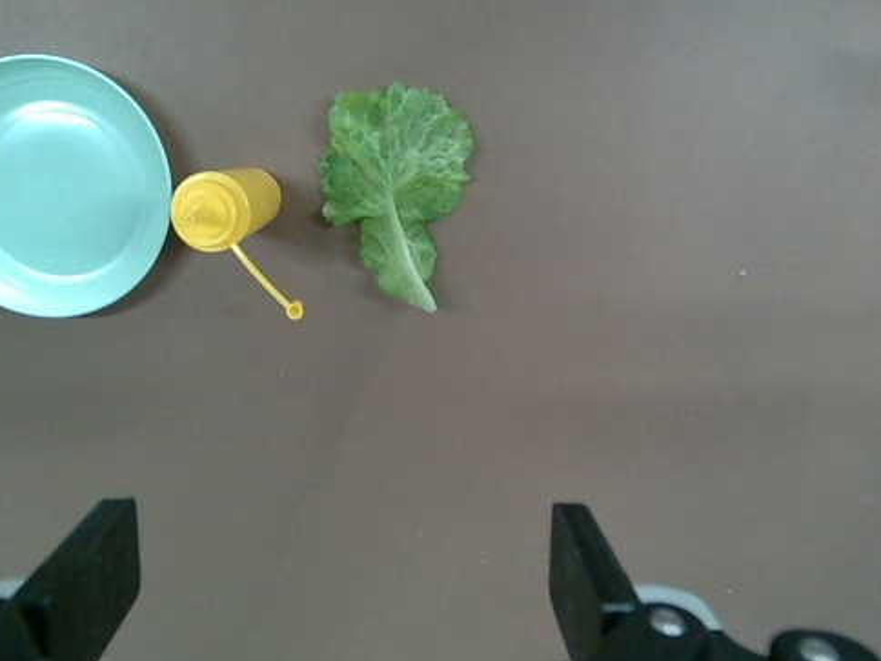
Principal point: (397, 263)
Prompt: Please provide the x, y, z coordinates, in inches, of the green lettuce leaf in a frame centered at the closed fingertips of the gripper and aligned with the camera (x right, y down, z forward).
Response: (0.4, -4.9, 14.3)

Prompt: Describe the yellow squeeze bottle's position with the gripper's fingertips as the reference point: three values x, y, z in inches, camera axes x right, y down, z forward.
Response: (-3.4, -3.5, 9.4)

